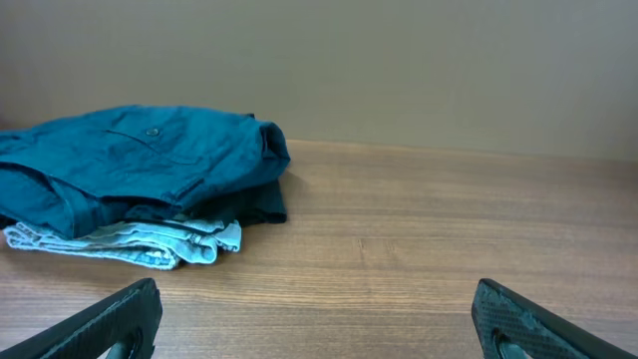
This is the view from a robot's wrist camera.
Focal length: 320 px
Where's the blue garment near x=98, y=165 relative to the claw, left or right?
left
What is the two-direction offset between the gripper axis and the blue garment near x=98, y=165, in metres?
left 0.210 metres / down 0.049 metres
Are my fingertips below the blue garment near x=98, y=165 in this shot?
yes
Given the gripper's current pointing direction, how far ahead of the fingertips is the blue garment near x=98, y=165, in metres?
0.208 metres
